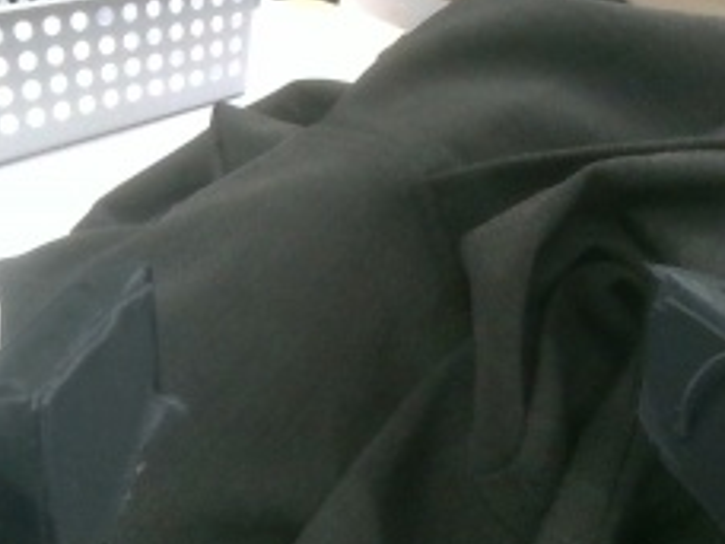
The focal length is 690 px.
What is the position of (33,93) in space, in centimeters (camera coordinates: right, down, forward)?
(-16.3, -8.8, 33.3)

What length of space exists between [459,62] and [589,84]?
3.5cm

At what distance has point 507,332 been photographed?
144 millimetres

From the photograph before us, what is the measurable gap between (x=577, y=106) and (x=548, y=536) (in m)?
0.104

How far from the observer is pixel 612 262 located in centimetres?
15.0

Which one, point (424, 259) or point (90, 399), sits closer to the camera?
point (90, 399)

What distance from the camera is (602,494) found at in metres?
0.145

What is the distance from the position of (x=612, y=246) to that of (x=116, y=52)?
29.9cm

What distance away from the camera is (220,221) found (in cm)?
16.9

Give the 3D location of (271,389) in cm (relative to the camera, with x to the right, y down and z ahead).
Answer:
(-2.1, 2.7, 15.9)

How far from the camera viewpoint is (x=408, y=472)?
171mm

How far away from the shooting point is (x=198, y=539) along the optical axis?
154 mm

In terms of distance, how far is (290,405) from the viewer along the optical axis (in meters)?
0.161

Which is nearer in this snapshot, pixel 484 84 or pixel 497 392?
pixel 497 392

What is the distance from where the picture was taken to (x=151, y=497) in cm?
15.0

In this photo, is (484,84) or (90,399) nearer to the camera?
(90,399)

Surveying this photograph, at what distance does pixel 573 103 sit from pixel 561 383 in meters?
0.073

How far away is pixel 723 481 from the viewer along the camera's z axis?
0.269ft

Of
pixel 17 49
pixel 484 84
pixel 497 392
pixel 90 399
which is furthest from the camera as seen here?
pixel 17 49

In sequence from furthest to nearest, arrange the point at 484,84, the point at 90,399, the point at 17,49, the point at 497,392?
1. the point at 17,49
2. the point at 484,84
3. the point at 497,392
4. the point at 90,399

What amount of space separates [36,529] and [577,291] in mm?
119

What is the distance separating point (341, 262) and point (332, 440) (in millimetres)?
43

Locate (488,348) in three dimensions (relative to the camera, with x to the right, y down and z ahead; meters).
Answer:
(0.026, 0.016, 0.147)
